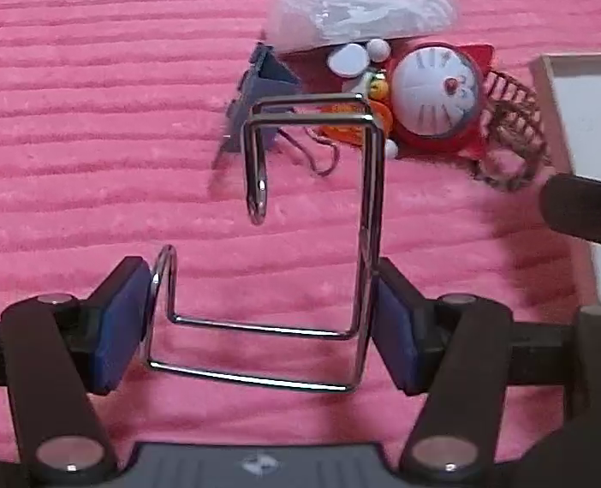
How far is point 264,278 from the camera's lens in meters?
0.21

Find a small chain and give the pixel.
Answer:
(511, 129)

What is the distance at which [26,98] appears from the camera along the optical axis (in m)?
0.25

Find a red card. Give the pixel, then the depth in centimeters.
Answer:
[434,95], 25.0 centimeters

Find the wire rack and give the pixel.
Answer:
(371, 214)

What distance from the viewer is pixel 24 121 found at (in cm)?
23.7

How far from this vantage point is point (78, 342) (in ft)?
0.34

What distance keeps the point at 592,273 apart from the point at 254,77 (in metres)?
0.14

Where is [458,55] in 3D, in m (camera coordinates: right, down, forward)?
(0.067, -0.077, 0.254)

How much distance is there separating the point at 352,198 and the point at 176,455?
0.19m

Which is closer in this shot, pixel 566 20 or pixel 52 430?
pixel 52 430

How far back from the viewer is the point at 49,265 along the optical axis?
199mm

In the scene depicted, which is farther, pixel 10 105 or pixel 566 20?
pixel 566 20

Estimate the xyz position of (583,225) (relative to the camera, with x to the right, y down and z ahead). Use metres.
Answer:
(0.085, -0.003, 0.179)

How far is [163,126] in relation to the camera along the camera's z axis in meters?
0.25

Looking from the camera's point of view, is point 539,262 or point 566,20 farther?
point 566,20

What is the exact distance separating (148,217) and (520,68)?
0.728ft

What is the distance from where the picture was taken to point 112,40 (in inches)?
11.14

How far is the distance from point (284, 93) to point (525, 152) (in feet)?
0.37

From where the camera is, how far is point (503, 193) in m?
0.26
